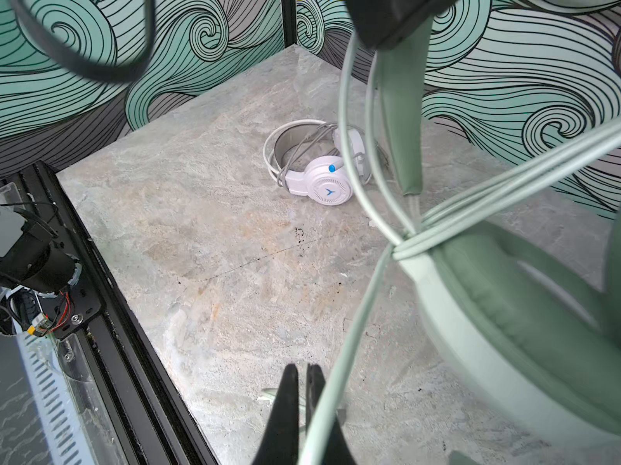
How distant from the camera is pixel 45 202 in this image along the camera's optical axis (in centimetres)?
50.9

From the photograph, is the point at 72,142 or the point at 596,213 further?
the point at 72,142

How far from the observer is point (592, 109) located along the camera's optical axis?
0.447m

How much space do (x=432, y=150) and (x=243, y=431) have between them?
0.597 m

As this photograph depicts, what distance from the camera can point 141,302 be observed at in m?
0.420

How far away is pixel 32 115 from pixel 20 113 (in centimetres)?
1.6

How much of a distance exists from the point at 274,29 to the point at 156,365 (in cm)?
86.7

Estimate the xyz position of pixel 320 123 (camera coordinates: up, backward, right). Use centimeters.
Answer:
(22.3, -56.6, 2.1)

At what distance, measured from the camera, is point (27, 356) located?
1.233 feet

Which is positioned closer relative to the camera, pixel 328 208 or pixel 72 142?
pixel 328 208

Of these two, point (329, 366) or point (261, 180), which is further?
point (261, 180)

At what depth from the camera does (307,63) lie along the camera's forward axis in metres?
0.749

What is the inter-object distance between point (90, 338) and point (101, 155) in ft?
1.277

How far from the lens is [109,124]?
62.1cm

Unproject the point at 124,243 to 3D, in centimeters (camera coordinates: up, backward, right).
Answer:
(-1.9, -47.0, -34.4)

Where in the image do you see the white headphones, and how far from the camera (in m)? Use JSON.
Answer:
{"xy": [321, 185], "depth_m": 0.454}

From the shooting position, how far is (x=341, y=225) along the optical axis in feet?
1.609

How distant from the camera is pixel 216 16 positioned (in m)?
0.649
